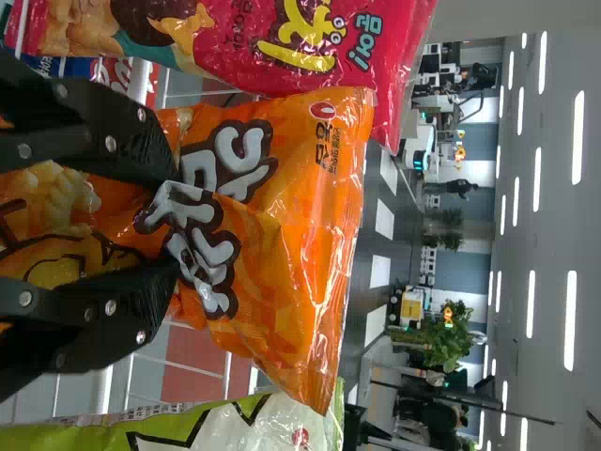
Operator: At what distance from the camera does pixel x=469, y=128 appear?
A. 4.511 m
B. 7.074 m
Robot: B
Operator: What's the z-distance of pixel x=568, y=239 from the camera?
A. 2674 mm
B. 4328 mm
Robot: B
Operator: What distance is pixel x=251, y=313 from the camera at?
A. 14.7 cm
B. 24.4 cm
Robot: A
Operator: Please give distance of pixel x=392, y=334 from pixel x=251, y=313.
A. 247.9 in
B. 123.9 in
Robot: A
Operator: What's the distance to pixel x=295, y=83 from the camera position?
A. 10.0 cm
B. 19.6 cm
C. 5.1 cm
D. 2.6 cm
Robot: B
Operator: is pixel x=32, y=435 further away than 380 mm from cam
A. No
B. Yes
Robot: A
